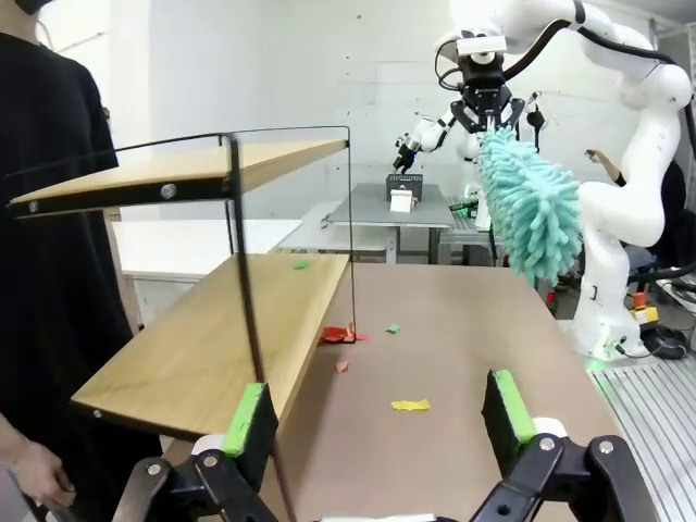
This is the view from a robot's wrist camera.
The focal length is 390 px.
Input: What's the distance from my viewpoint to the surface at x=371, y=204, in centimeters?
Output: It's roughly 217.3 centimeters from the lens.
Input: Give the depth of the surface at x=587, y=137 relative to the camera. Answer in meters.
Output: 2.974 meters.
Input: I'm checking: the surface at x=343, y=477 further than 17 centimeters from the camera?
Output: Yes
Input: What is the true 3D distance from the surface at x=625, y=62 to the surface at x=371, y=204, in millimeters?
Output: Close to 1661 millimeters.
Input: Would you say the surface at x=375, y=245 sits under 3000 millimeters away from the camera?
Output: Yes
